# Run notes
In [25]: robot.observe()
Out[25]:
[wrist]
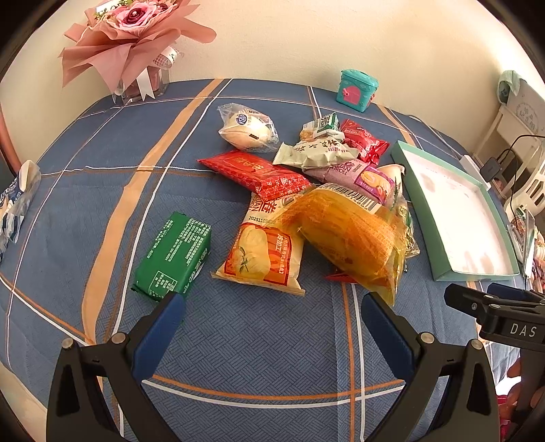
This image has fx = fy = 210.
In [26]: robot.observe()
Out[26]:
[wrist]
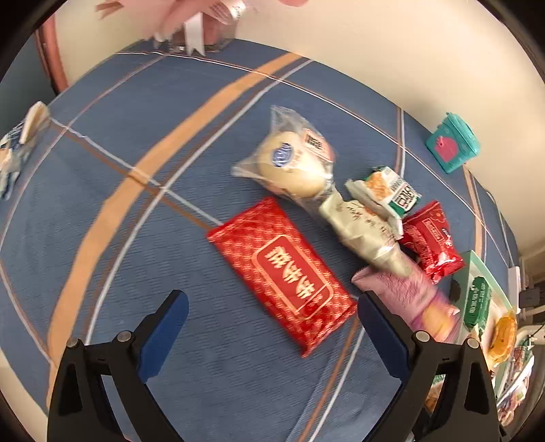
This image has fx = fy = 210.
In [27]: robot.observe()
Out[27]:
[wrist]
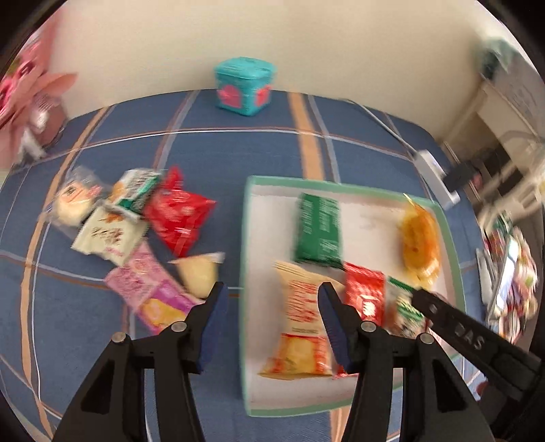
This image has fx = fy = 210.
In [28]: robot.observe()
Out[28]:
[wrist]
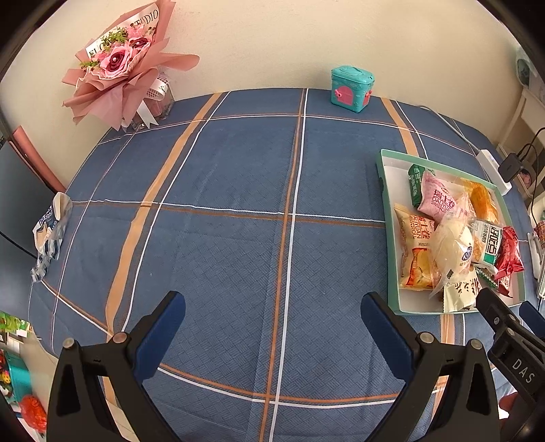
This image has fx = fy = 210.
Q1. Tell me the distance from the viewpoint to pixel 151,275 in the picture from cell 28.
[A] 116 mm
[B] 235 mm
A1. B

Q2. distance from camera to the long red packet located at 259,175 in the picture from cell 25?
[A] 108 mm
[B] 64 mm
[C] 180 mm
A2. C

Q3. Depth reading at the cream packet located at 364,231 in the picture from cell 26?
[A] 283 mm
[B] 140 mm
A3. B

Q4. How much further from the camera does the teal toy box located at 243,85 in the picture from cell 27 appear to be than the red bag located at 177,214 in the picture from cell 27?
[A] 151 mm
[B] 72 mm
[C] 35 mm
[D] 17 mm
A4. B

